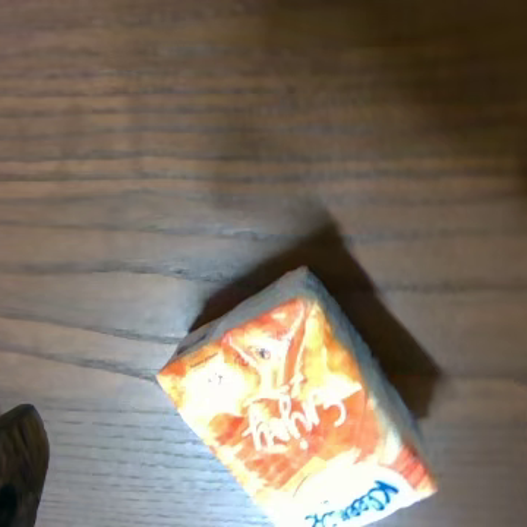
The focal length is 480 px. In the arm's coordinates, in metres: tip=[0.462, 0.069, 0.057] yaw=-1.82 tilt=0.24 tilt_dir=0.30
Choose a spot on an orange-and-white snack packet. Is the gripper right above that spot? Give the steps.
Orange-and-white snack packet: at (277, 388)
Going straight down, the gripper lands at: (291, 362)
Gap right in the image: about -0.003 m
Gap up in the image: about -0.007 m
Image right, in the arm's axes = (cos(yaw), sin(yaw)) = (cos(-1.82), sin(-1.82)) = (-0.247, -0.969)
Image up, in the arm's axes = (-sin(yaw), cos(yaw)) = (0.969, -0.247)
Move = gap right * image right + gap up * image up = -0.003 * (-0.247, -0.969) + (-0.007) * (0.969, -0.247) = (-0.006, 0.005) m
New position = tip + move = (0.462, 0.069) + (-0.006, 0.005) = (0.456, 0.074) m
Length of the move = sqrt((-0.006)^2 + 0.005^2) = 0.008 m
Lined up (within 0.02 m)? 0.008 < 0.02, so yes
